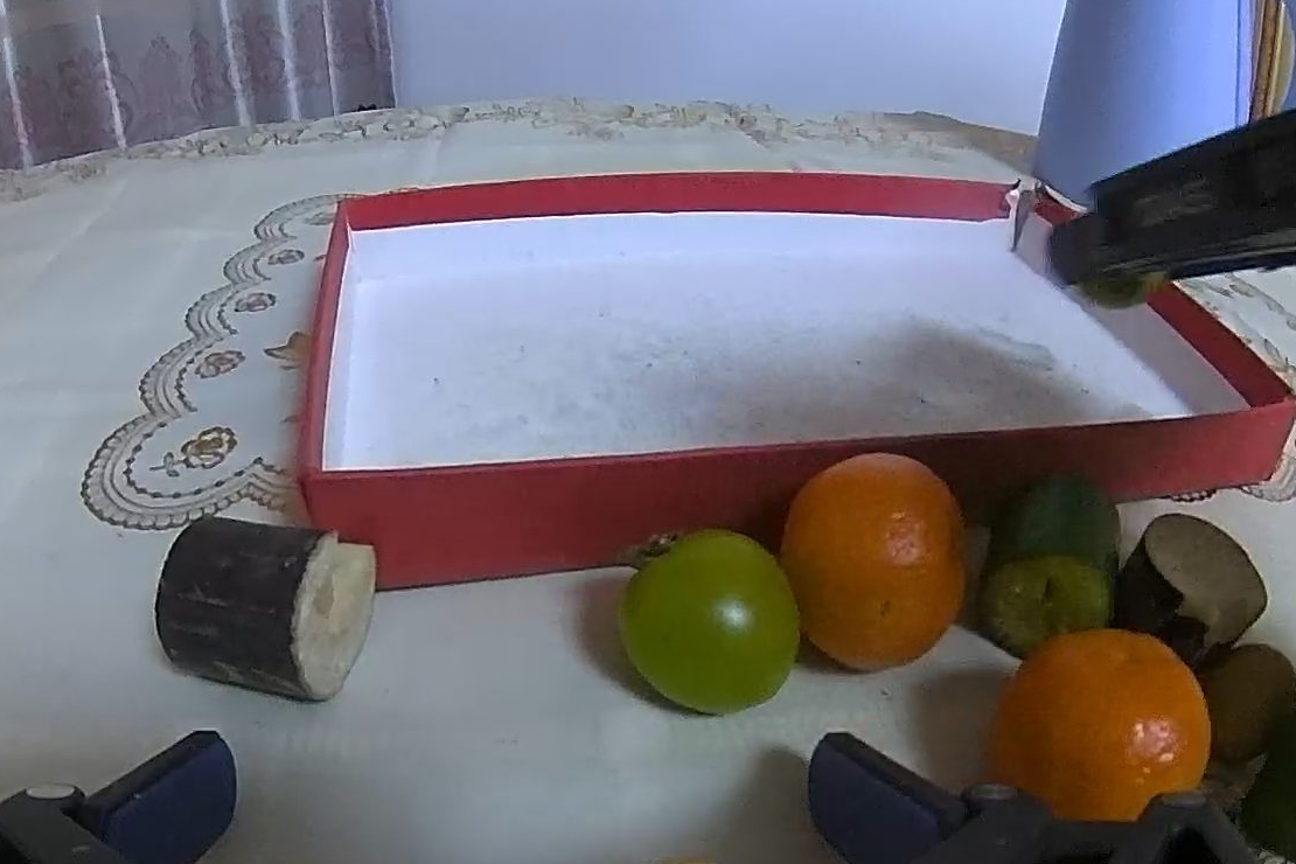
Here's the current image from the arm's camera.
required jaw opening for the tomato at pixel (706, 617) = 33 millimetres
the tomato at pixel (706, 617) vs the blue kettle at pixel (1154, 53) nearer = The tomato
